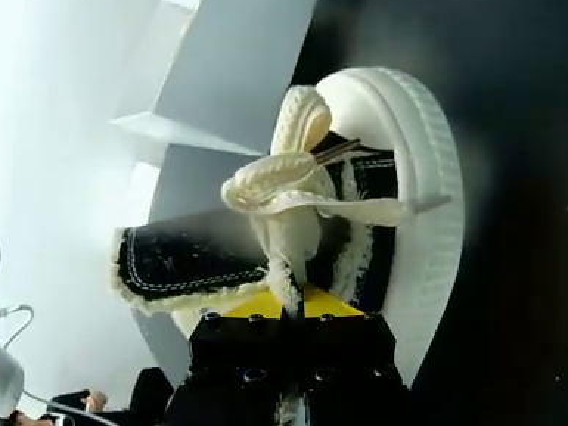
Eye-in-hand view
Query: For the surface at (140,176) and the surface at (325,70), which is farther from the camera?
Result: the surface at (140,176)
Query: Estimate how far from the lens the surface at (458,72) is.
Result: around 191 mm
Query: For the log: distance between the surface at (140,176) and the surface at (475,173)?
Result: around 1326 mm
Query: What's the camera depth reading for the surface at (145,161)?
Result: around 1374 mm
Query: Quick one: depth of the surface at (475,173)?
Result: around 176 mm
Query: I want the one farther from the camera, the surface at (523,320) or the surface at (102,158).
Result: the surface at (102,158)
